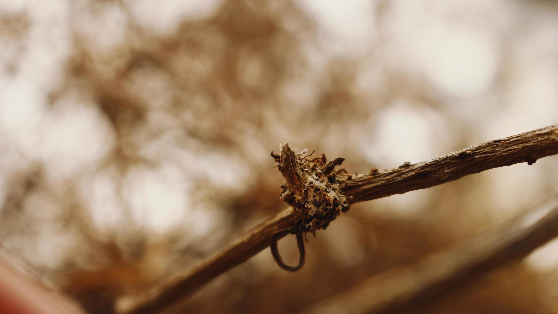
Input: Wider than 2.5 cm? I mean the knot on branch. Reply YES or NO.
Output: NO.
